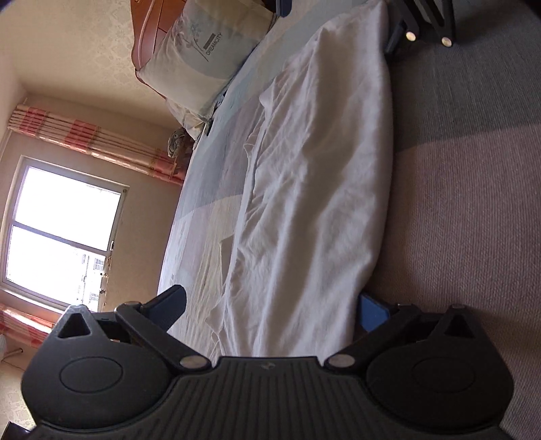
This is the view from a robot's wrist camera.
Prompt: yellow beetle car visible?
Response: No.

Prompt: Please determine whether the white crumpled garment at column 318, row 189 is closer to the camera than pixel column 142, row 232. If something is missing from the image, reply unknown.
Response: Yes.

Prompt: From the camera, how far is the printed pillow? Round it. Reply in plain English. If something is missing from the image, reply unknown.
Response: 71 cm or so.

